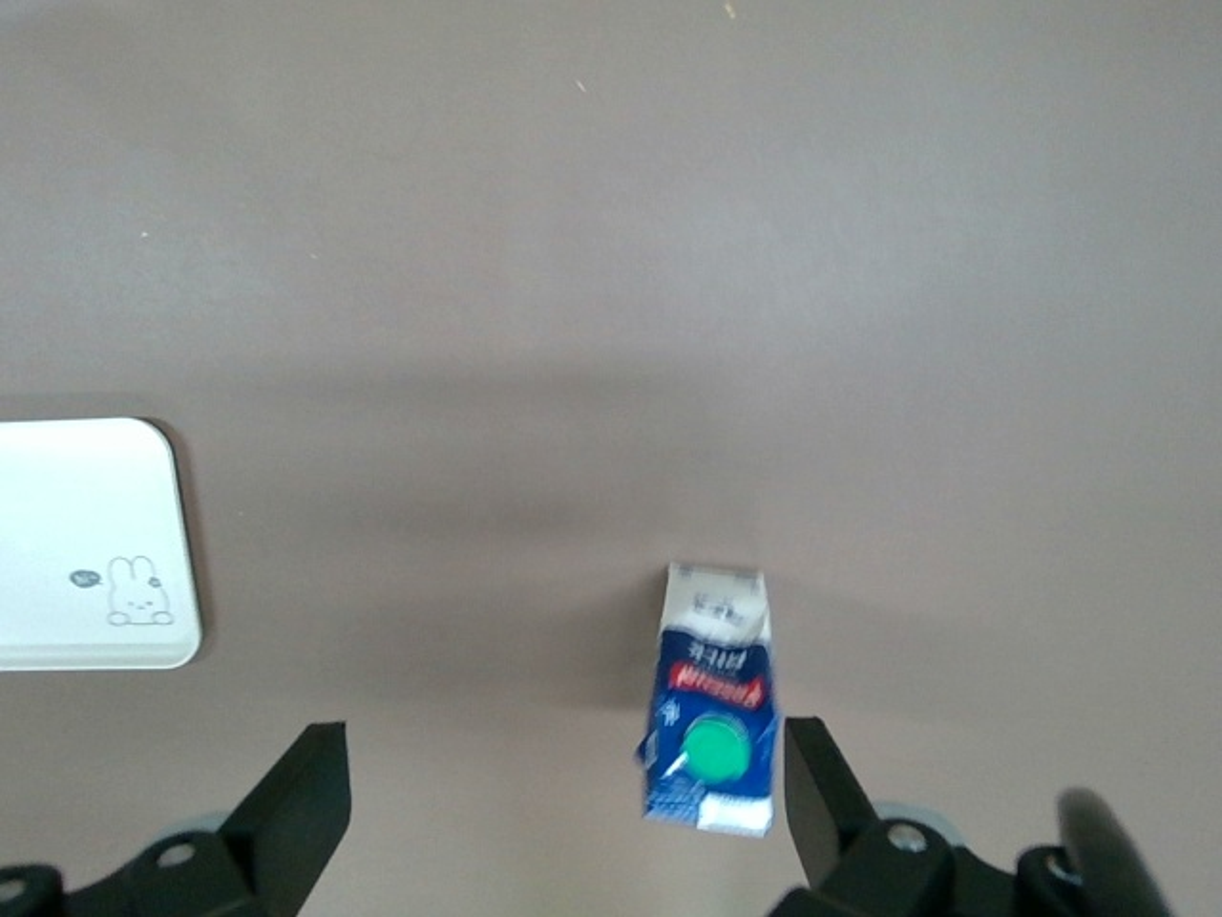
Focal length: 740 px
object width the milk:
2.8 inches
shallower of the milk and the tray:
The milk
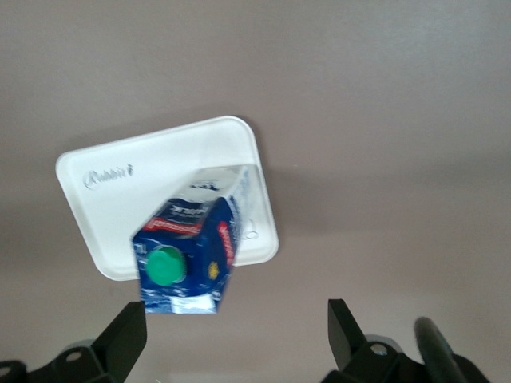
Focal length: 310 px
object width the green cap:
1.3 inches
